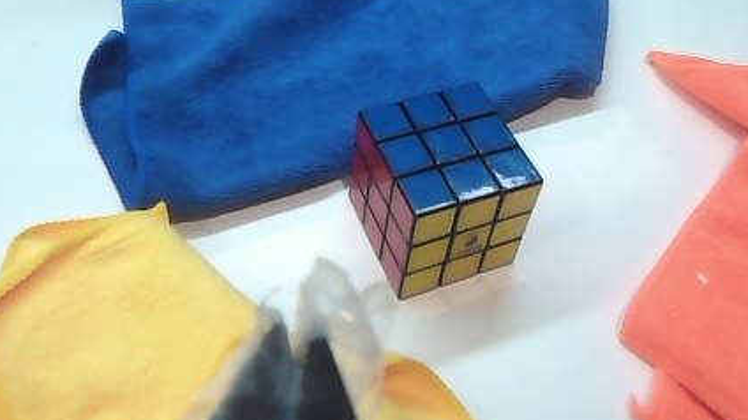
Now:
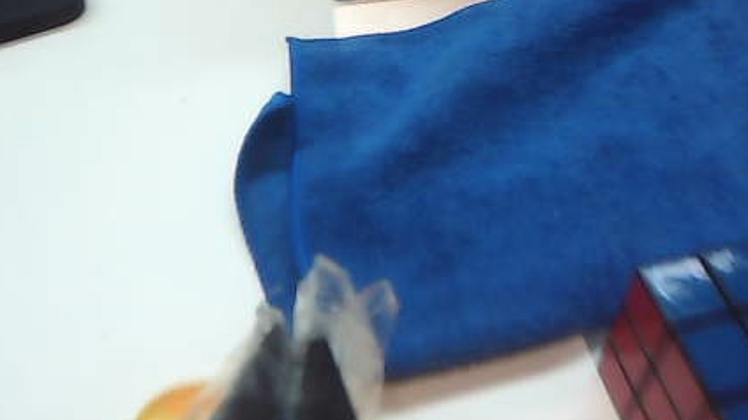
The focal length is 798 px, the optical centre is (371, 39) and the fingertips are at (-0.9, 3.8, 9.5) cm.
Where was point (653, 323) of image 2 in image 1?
[370, 147]
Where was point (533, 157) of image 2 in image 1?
[311, 67]
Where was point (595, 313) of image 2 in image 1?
[346, 159]
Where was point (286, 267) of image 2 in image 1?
[124, 150]
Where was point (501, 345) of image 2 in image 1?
[280, 182]
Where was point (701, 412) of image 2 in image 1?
[391, 188]
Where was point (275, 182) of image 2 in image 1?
[113, 95]
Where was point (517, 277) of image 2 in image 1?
[294, 143]
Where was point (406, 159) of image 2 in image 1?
[215, 72]
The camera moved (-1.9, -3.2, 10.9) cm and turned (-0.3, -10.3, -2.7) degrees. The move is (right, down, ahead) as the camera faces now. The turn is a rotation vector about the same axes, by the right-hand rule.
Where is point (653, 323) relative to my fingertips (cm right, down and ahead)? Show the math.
Match in image 1: (370, 147)
Lens distortion: small
Corrected for the turn = (370, 147) rotated by (0.3, 10.3, 2.7) degrees = (510, 148)
Shift in y = 148 - 323 = -175 px
Pixels from centre = 148 - 39 = 109 px
Depth = (focal length * move down - pixels from centre * move ahead) / shift = (798 * (-3.2) - 109 * 10.9) / (-175) = (-2553.6 - 1188.1) / (-175) = -3741.7 / (-175) = 21.4 cm
Right of the camera = (x - centre x) * depth / focal length = (653 - 371) * 21.4 / 798 = 7.6 cm
Down from the camera = (y - centre y) * depth / focal length = (323 - 39) * 21.4 / 798 = 7.6 cm
From the fingertips = (right, down, depth) - fingertips = (7.6, 7.6, 21.4) - (-0.9, 3.8, 9.5) = (8.5, 3.8, 11.9) cm
Between the fingers? no
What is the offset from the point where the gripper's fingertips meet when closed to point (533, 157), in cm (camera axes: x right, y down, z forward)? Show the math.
Match in image 1: (311, 67)
Lens distortion: small
Corrected for the turn = (311, 67) rotated by (0.3, 10.3, 2.7) degrees = (454, 63)
Shift in y = 63 - 157 = -94 px
Pixels from centre = 63 - 39 = 24 px
Depth = (focal length * move down - pixels from centre * move ahead) / shift = (798 * (-3.2) - 24 * 10.9) / (-94) = (-2553.6 - 261.6) / (-94) = -2815.2 / (-94) = 29.9 cm
Right of the camera = (x - centre x) * depth / focal length = (533 - 371) * 29.9 / 798 = 6.1 cm
Down from the camera = (y - centre y) * depth / focal length = (157 - 39) * 29.9 / 798 = 4.4 cm
From the fingertips = (right, down, depth) - fingertips = (6.1, 4.4, 29.9) - (-0.9, 3.8, 9.5) = (7.0, 0.6, 20.4) cm
Between the fingers? no
